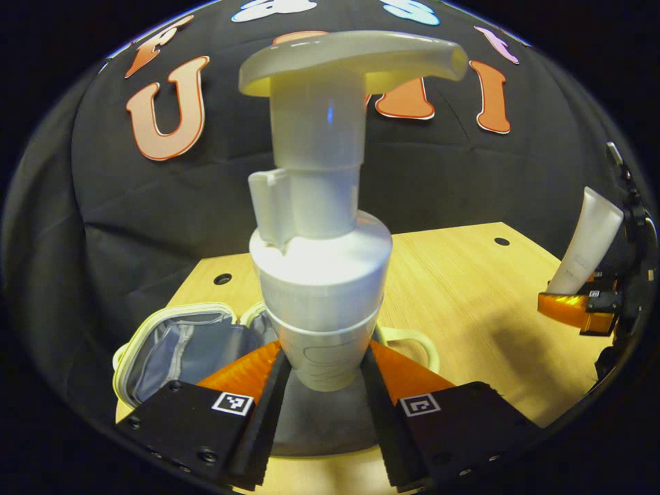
The picture puts the surface at [236, 123] at a depth of 39.9 centimetres.
Straight-line distance, the surface at [236, 123] to the white pump bottle at pixel [320, 260]: 51.3 centimetres.
The camera sees the white pump bottle at pixel [320, 260] at a depth of 6.8 centimetres.
The estimated depth of the open case at pixel [182, 346] from the camera is 30.7 centimetres.
From where the picture was taken, the tabletop at pixel [471, 302] is about 38.5 centimetres away.
Of the surface at [371, 267] and the surface at [386, 173], the more distant from the viewpoint is the surface at [386, 173].
Ranking the surface at [350, 301] and the surface at [179, 298] by depth, the farther comes out as the surface at [179, 298].
